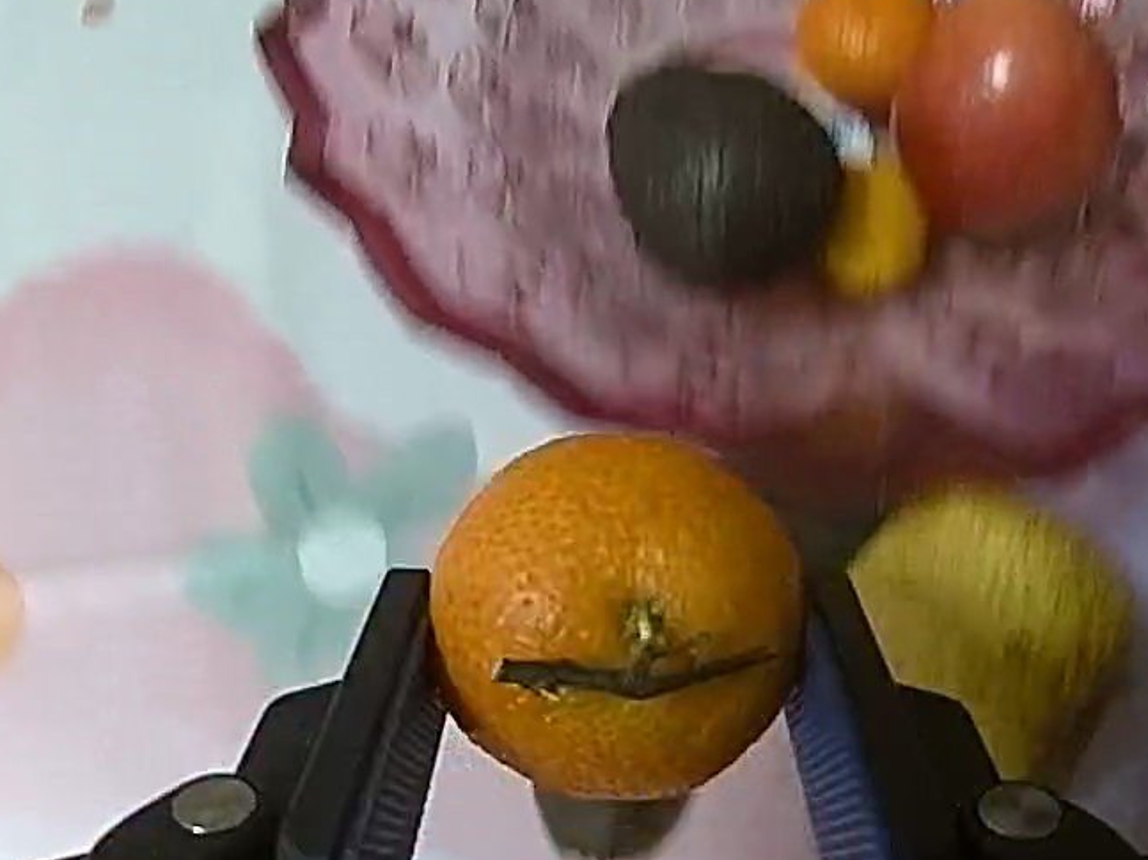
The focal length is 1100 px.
With the camera unmoved, the horizontal direction the yellow pear must move in to be centred is left.
If the avocado were picked up and set down at the yellow pear, it would have traveled across the image to the right.
To reach the horizontal middle of the picture, the red apple must slide left.
Left/right direction to push the stemmed tangerine to the yellow pear: right.
